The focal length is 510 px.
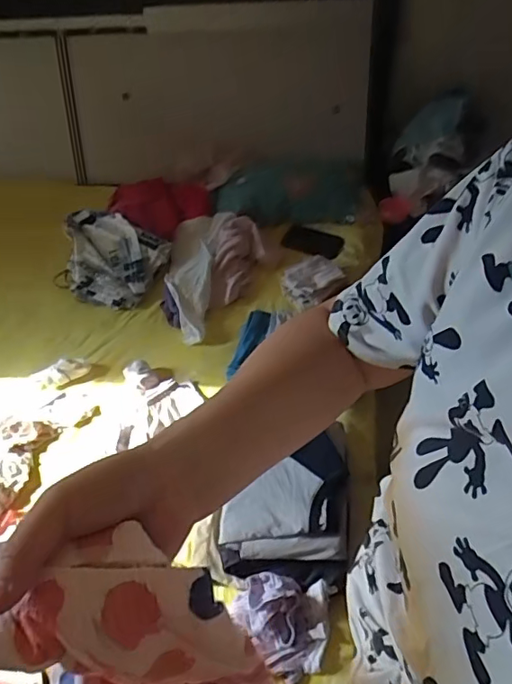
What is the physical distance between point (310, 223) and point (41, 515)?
4.240 ft

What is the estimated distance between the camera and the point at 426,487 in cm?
28.3

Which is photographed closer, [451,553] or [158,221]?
[451,553]

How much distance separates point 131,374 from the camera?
1.132 m

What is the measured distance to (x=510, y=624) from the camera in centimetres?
22.0

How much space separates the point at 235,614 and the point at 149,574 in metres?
0.629

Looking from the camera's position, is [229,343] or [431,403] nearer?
[431,403]

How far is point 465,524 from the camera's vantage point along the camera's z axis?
0.827ft

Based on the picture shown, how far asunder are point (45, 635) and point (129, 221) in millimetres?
1256

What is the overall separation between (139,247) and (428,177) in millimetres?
814

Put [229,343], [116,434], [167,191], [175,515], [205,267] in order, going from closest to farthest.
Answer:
1. [175,515]
2. [116,434]
3. [229,343]
4. [205,267]
5. [167,191]

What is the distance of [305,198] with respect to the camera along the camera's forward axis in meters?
1.436

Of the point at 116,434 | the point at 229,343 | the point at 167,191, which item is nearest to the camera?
the point at 116,434

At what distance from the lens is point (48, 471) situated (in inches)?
40.60

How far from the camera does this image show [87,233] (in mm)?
1356

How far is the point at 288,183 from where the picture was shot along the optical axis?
4.654 ft

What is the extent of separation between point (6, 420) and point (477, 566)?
1064 millimetres

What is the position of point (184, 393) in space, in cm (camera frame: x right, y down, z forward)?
(-15.1, 10.8, 108.9)

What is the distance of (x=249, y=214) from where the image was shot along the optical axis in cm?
139.7

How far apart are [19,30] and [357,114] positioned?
100.9cm

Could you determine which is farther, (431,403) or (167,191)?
(167,191)

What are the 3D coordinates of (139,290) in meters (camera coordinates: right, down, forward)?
(-0.301, -0.133, 1.335)

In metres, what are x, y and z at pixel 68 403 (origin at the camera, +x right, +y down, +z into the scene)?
(-0.409, 0.133, 1.125)
